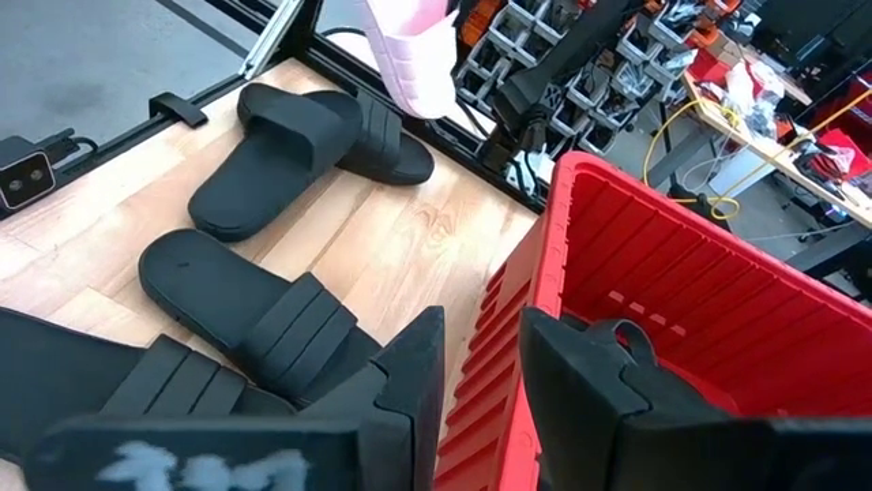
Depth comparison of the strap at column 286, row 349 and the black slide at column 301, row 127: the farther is the black slide.
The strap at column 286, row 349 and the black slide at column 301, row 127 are 0.234 meters apart.
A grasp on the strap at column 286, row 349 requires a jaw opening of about 0.092 meters.
